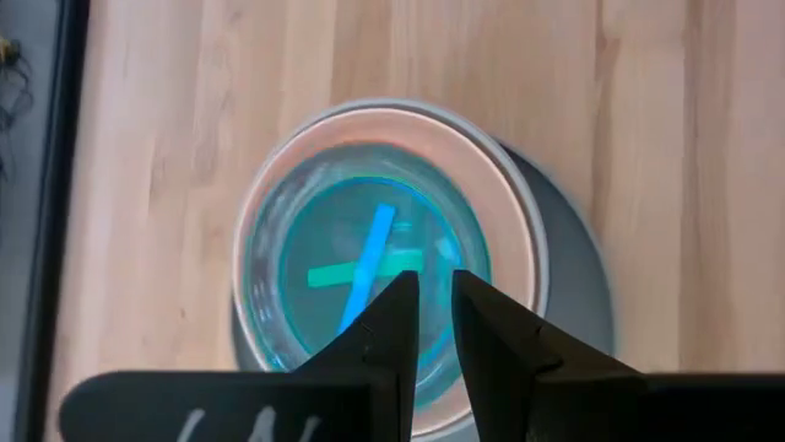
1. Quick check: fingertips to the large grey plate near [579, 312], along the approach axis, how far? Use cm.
9.8 centimetres
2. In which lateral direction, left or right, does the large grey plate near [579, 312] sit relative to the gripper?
Right
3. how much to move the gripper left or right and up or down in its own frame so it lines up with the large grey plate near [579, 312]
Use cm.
9.4 centimetres right / 6.8 centimetres down
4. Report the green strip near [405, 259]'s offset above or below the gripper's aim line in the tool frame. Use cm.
4.2 centimetres down
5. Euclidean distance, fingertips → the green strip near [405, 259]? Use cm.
12.2 centimetres
